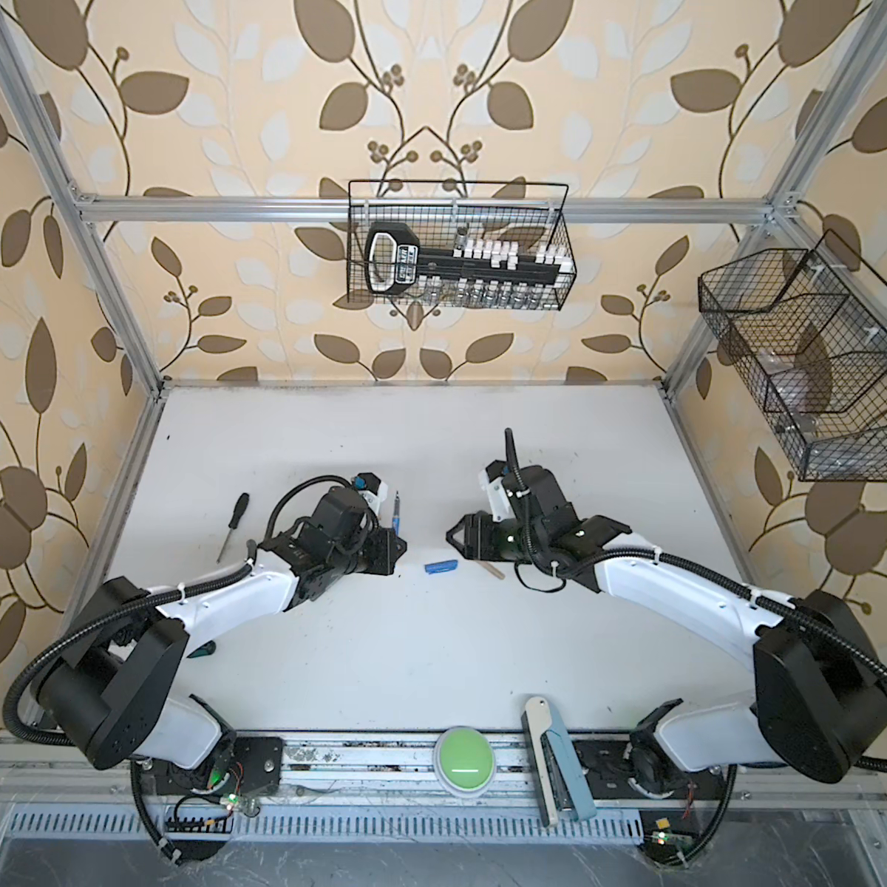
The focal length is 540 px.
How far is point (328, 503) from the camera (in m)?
0.680
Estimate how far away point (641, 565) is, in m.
0.560
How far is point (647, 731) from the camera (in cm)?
65.6
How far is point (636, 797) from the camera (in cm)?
72.3
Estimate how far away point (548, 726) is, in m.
0.752
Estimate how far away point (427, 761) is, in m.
0.760
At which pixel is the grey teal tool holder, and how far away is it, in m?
(558, 777), 0.719 m
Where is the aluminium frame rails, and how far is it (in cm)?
(404, 774), 75.2 cm
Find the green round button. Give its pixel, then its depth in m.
(465, 763), 0.736 m
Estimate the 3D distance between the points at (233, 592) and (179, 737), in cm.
17.5
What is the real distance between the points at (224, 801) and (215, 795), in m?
0.014
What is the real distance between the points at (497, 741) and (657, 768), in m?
0.213
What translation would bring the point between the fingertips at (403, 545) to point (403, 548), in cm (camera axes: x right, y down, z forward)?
0.1, 0.3, -1.4
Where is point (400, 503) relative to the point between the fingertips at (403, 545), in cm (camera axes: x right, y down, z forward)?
-0.4, -6.6, 0.1
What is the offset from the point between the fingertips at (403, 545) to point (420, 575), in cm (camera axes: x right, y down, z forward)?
3.2, 6.5, 6.4
